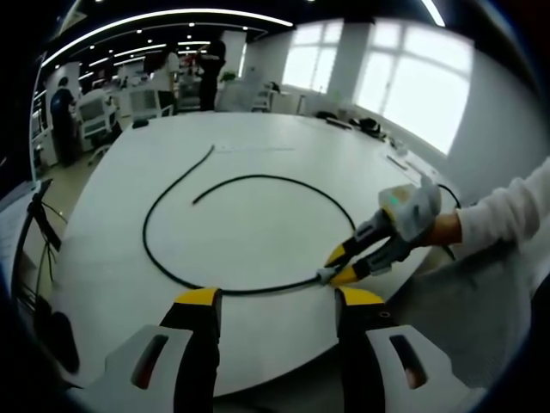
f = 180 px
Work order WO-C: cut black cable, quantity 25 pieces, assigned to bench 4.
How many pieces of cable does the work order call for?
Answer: The work order calls for 25 pieces of cable.
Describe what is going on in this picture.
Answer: A black cable lies in a loose curve on a white table, and a gripper-like tool with yellow tips, worn or held by someone in a light sleeve, reaches in from the right to the near part of the cable. Another pair of yellow-tipped jaws is at the bottom of the view. Behind the table is an office-like room with people, chairs and bright windows.
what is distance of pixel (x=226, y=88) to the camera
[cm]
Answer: I'd say 134.6 cm.
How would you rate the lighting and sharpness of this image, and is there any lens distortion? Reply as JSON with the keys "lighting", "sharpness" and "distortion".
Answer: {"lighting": "bright windows that look washed out, with a darker ceiling", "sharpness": "somewhat soft, especially in the background", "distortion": "strong fisheye curvature"}
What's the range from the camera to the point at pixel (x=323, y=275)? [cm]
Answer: Its depth is about 26.2 cm.
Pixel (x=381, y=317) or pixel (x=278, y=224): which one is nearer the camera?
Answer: Pixel (x=381, y=317) is nearer the lens.
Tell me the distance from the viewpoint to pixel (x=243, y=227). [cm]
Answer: About 32.7 cm.
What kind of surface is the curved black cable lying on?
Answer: It is lying on a large, smooth white tabletop.
